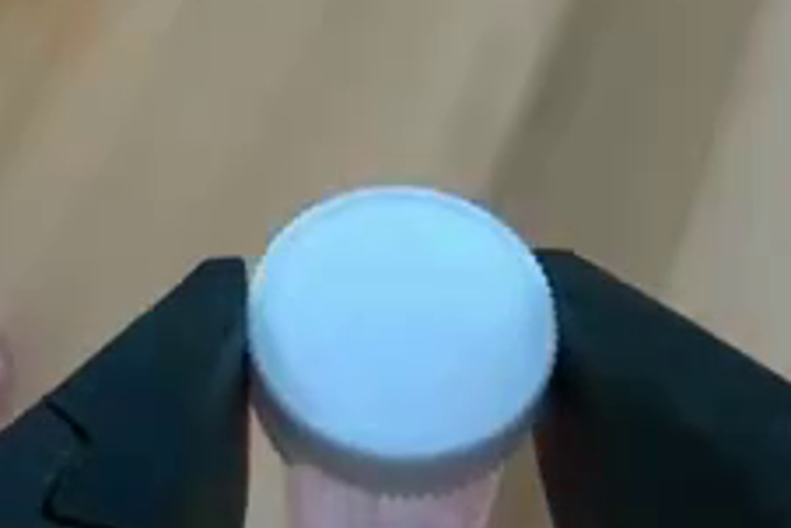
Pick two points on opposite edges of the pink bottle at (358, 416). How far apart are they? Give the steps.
True size ≈ 2.2 cm
Endpoints: (260, 416), (530, 416)
Size in the image = 530 - 260 = 270 px
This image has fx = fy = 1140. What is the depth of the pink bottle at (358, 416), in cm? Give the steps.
Depth = focal length · true size / size in the image = 1140 · 2.2 / 270 = 9.3 cm
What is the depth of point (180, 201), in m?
0.22
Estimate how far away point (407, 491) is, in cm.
9.2
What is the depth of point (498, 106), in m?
0.21
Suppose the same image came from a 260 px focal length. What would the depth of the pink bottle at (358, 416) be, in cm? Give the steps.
Depth = focal length · true size / size in the image = 260 · 2.2 / 270 = 2.1 cm
